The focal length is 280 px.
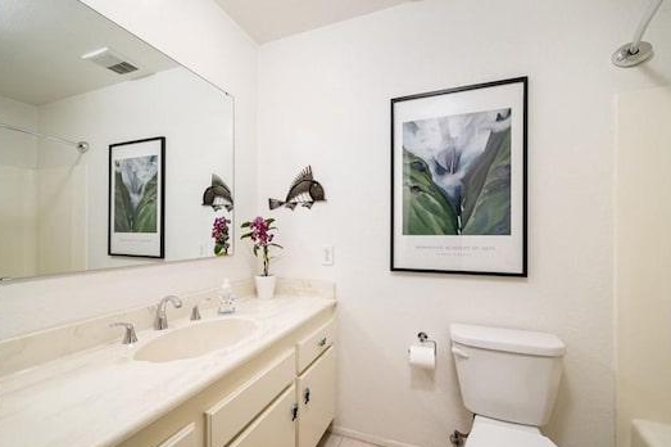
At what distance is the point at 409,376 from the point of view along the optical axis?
1.46 meters

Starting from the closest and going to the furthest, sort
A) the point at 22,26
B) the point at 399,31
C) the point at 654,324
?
the point at 22,26 < the point at 654,324 < the point at 399,31

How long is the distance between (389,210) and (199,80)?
3.91ft

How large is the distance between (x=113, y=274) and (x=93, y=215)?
230mm

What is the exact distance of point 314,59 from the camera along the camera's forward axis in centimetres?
172

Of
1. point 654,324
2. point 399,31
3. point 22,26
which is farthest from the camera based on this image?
point 399,31

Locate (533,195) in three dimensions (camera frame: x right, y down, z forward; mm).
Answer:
(919, -123, 1300)

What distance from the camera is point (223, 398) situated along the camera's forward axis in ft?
2.60

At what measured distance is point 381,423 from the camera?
151cm

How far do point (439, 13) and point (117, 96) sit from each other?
1.57 m

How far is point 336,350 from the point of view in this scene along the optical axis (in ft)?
5.24

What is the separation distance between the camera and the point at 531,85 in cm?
133

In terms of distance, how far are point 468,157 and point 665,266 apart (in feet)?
2.93

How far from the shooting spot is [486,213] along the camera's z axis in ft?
4.39

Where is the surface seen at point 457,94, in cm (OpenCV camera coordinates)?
(61, -64, 141)

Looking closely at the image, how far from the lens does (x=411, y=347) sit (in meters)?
1.39

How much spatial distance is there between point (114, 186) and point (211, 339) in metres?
0.74

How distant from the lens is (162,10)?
1.24m

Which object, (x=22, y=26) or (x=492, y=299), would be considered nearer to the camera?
(x=22, y=26)

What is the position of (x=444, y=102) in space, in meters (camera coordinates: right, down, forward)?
(0.55, -0.61, 1.43)

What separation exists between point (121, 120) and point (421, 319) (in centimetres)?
164

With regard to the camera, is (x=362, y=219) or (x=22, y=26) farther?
(x=362, y=219)

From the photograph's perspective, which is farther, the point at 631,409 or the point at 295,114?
the point at 295,114
